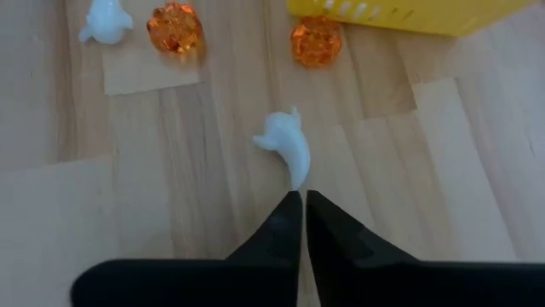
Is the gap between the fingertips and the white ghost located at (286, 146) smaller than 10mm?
No
